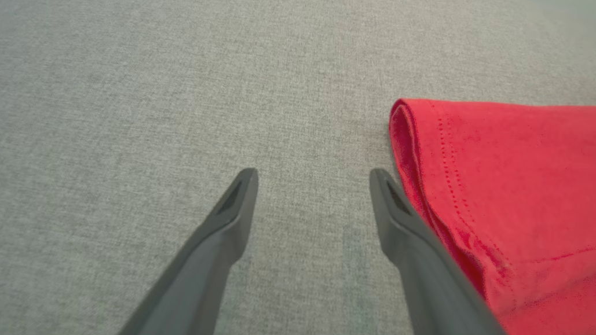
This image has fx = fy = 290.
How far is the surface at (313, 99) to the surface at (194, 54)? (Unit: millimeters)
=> 84
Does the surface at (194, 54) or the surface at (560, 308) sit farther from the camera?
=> surface at (194, 54)
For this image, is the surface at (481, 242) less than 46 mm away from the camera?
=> no
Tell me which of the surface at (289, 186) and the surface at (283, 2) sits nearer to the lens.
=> surface at (289, 186)
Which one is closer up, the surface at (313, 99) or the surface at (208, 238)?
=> surface at (208, 238)
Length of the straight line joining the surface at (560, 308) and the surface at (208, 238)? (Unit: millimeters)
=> 145
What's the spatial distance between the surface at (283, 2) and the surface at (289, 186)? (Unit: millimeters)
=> 176
